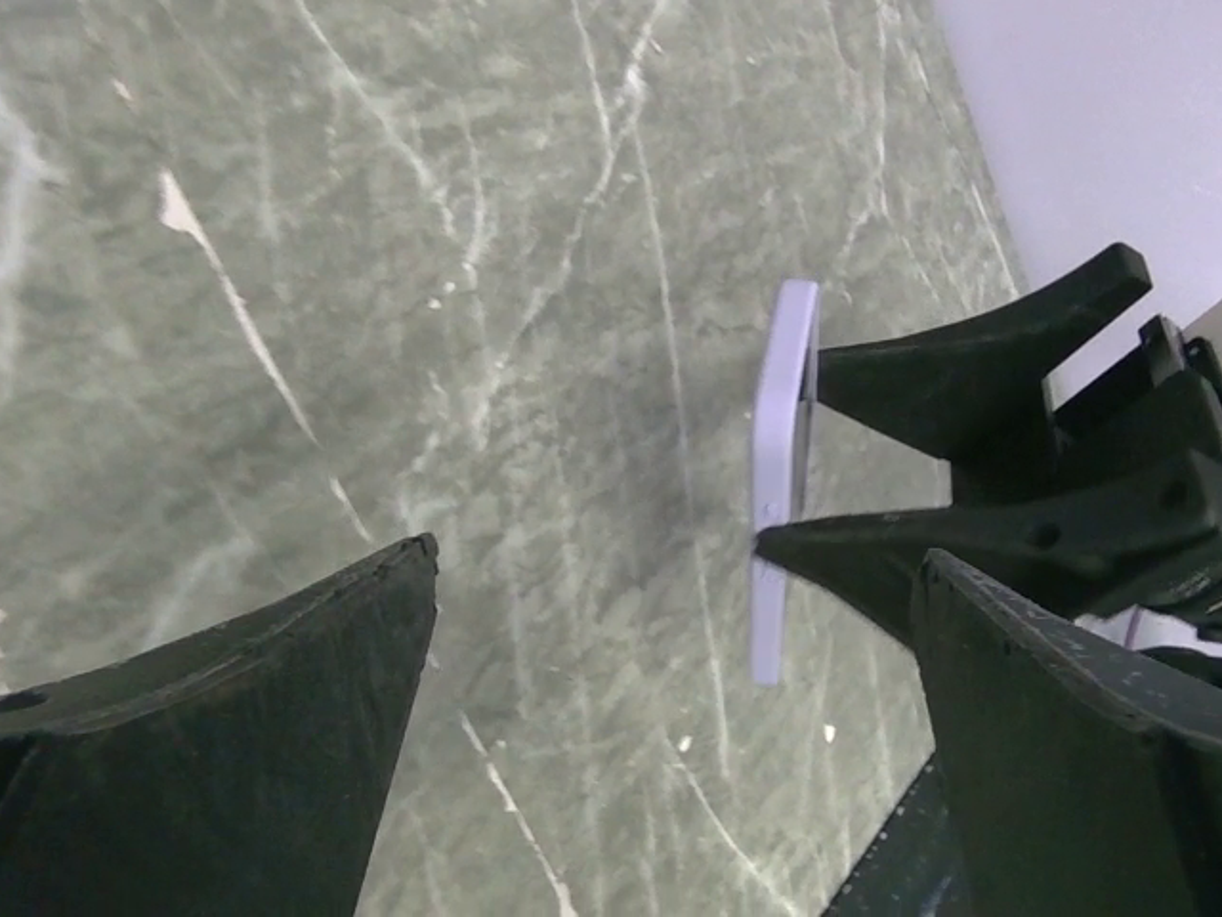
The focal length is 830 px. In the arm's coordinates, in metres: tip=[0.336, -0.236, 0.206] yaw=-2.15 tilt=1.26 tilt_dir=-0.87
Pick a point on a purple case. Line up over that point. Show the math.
Purple case: at (783, 400)
Going straight down, the gripper lands at: (321, 615)
Gap right in the picture ≈ 0.064 m
Gap up in the picture ≈ 0.054 m
Picture right, in the arm's axes = (cos(yaw), sin(yaw)) = (cos(-2.15), sin(-2.15)) = (-0.547, -0.837)
Picture up, in the arm's axes = (-sin(yaw), cos(yaw)) = (0.837, -0.547)
Move = gap right * picture right + gap up * picture up = 0.064 * (-0.547, -0.837) + 0.054 * (0.837, -0.547) = (0.010, -0.083) m
Goal = tip + move = (0.336, -0.236) + (0.010, -0.083) = (0.346, -0.319) m
Distance to move = sqrt(0.010^2 + (-0.083)^2) = 0.084 m
Lined up to begin with (within 0.02 m)? 0.084 >= 0.02, so no
